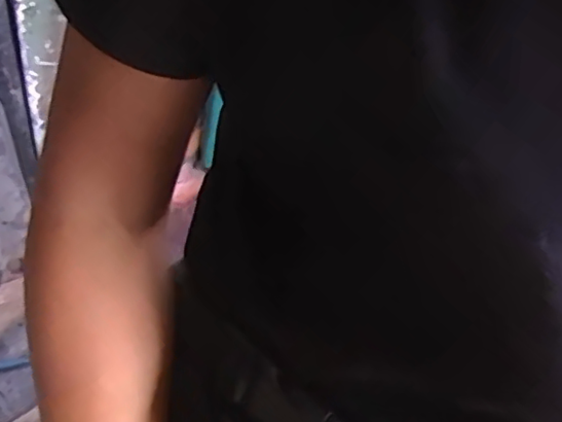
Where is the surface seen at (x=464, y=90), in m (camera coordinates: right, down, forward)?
(0.051, -0.034, 0.183)

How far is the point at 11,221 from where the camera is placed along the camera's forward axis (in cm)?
135.3

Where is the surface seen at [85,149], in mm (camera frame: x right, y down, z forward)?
(-93, -29, 290)

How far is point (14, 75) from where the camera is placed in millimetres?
1214

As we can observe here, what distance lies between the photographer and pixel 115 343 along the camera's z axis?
32.0 centimetres

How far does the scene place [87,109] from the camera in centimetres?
28.4

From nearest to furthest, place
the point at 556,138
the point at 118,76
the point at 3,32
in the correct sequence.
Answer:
1. the point at 556,138
2. the point at 118,76
3. the point at 3,32

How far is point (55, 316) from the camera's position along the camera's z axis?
12.08 inches

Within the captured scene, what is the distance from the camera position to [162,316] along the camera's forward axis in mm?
338

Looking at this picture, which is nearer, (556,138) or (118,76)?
(556,138)

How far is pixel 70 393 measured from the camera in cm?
31.1

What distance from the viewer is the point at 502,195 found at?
18.7 cm

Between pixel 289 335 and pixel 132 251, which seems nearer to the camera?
pixel 289 335

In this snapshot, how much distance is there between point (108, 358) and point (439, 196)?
0.194 meters

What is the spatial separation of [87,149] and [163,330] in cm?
10.8

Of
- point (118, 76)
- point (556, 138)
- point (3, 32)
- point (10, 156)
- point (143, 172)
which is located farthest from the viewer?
point (10, 156)

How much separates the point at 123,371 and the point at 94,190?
0.311 ft

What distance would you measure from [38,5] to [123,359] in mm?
1014

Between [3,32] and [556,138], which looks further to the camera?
[3,32]

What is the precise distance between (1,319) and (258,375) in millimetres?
1311

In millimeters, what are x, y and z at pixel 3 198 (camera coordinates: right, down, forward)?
(-597, -27, 1301)

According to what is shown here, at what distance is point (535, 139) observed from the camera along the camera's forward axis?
180 mm
